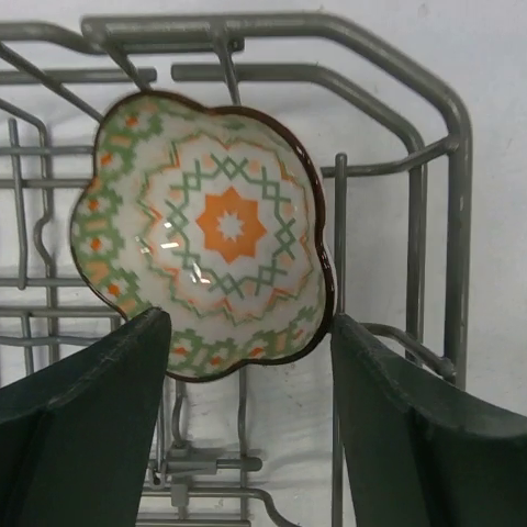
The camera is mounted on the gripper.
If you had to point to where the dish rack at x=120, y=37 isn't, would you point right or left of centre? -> right
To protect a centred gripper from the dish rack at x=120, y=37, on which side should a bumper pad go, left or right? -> left
